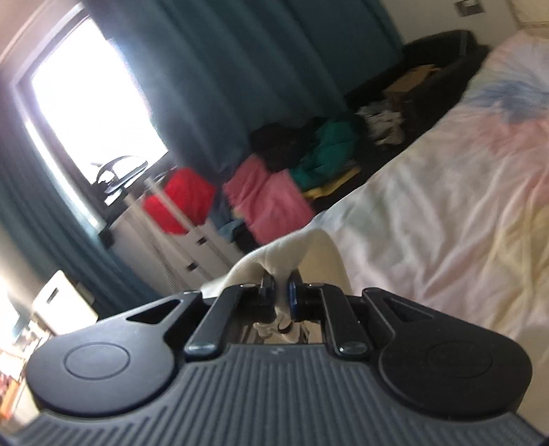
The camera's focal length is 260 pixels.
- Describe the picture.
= A black two-fingered gripper holds pale fabric over a bed with light bedding, with piled clothes, dark curtains and a bright window behind it.
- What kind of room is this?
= A bedroom
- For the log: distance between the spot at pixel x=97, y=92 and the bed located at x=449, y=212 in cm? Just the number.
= 190.3
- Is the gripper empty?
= No, it has pale fabric between its fingers.
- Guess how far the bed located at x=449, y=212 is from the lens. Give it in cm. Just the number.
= 35.6
